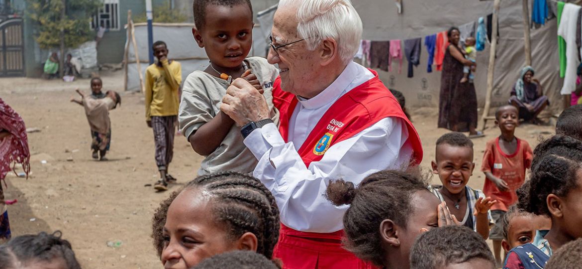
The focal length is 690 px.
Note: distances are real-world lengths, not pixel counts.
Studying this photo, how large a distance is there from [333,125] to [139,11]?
31937 mm

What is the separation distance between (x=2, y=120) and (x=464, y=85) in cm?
954

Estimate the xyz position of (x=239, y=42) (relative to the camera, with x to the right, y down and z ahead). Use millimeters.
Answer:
(-213, -379, 2846)

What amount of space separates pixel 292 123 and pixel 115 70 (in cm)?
2993

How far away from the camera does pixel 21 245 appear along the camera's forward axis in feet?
6.57

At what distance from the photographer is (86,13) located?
31297 millimetres

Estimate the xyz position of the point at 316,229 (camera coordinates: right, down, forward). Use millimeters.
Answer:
(89, 336, 2441)

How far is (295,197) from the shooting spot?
2.36m

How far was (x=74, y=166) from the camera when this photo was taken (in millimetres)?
10977

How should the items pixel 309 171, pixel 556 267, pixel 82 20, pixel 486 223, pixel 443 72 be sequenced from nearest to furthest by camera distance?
pixel 556 267
pixel 309 171
pixel 486 223
pixel 443 72
pixel 82 20

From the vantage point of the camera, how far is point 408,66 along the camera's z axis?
15883mm

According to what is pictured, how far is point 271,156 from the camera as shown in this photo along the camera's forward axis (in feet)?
7.90

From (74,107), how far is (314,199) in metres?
18.1

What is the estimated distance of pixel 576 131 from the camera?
345cm

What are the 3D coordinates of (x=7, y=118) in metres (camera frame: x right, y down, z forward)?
(-1.96, -0.11, 4.80)

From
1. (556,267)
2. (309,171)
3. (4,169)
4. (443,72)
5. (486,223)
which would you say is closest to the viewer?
(556,267)

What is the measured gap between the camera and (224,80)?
285cm

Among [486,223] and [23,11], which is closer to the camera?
[486,223]

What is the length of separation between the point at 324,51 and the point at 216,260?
118 cm

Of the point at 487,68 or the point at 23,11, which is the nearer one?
the point at 487,68

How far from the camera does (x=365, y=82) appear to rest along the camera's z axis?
2604 mm

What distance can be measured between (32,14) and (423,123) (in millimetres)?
21374

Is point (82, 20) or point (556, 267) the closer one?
point (556, 267)
